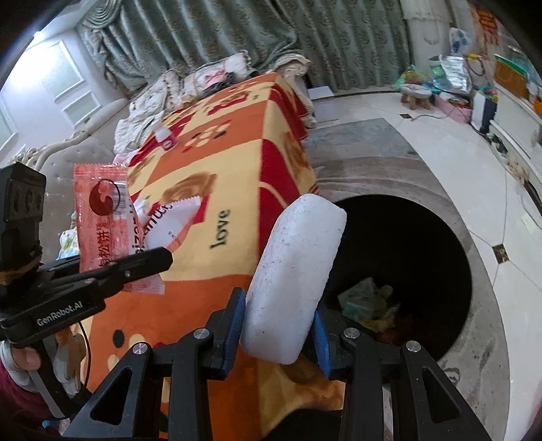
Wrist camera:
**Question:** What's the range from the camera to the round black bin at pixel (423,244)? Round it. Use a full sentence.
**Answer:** The distance from the camera to the round black bin at pixel (423,244) is 0.20 m.

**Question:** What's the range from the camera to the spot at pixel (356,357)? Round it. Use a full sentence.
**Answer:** The distance from the camera to the spot at pixel (356,357) is 0.06 m.

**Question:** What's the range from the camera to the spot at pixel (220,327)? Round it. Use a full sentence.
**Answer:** The distance from the camera to the spot at pixel (220,327) is 0.08 m.

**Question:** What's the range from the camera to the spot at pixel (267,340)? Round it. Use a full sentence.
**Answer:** The distance from the camera to the spot at pixel (267,340) is 0.09 m.

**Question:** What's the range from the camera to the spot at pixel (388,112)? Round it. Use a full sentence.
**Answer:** The distance from the camera to the spot at pixel (388,112) is 1.13 m.

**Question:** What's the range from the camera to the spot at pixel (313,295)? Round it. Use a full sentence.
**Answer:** The distance from the camera to the spot at pixel (313,295) is 0.10 m.

